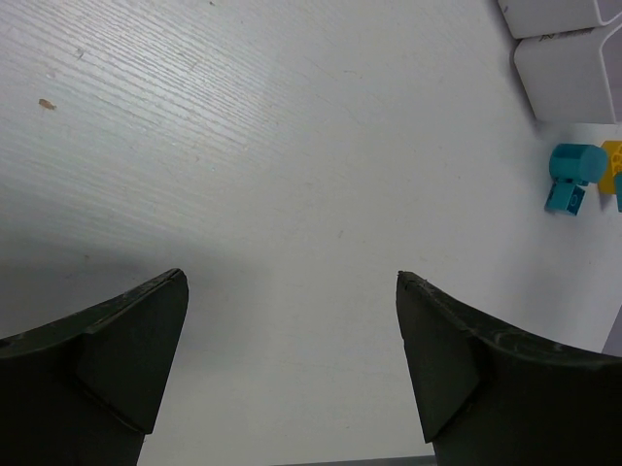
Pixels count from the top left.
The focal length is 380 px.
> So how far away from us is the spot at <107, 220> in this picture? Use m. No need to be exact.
Looks like 0.21 m.
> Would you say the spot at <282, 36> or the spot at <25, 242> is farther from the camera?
The spot at <282, 36> is further away.
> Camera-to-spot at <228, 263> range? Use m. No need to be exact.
The camera is 0.25 m from the spot at <228, 263>.
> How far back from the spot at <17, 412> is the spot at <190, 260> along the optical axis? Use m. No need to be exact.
0.17 m farther.
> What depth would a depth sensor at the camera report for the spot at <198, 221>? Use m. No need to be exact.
Estimated at 0.23 m.
